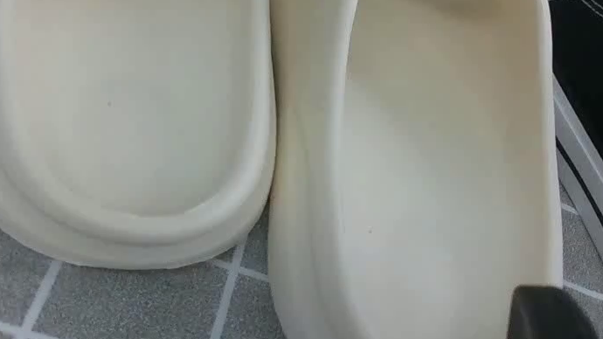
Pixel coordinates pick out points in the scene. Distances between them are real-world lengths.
Distance (the spot at pixel (12, 1), the spot at pixel (403, 251)): 13.7 cm
d(the spot at pixel (136, 2), the spot at pixel (370, 37)): 9.0 cm
estimated 3D distance, the spot at pixel (546, 104) to the spot at pixel (496, 12): 4.4 cm
the spot at pixel (403, 251) observed depth: 24.3 cm
nearer item, the spot at pixel (193, 123) vs the spot at pixel (370, 37): the spot at pixel (193, 123)
the spot at pixel (546, 104) distance to camera: 27.1 cm
the spot at pixel (496, 12) z distance from camera: 29.3 cm
farthest of the spot at pixel (12, 1) and the spot at pixel (136, 2): the spot at pixel (136, 2)
